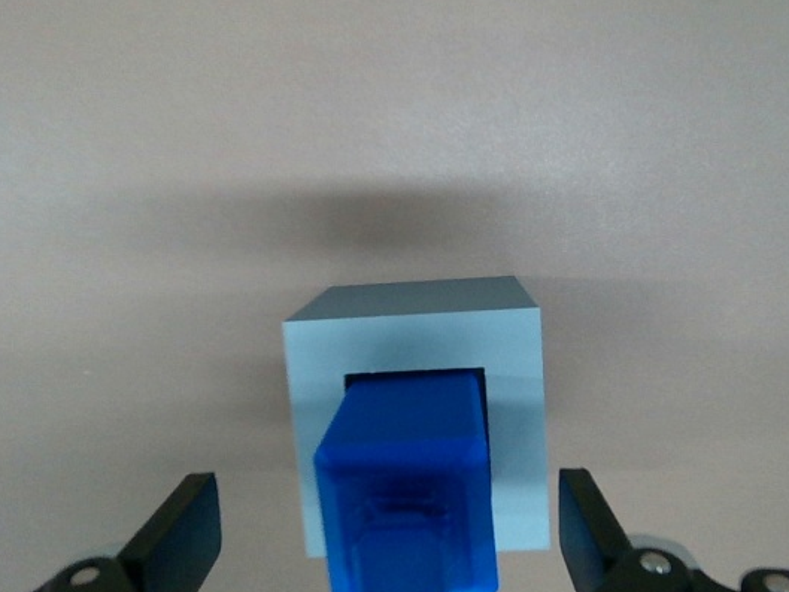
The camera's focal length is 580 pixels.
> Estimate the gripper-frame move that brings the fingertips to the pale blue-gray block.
21 mm right, 29 mm up, 52 mm forward
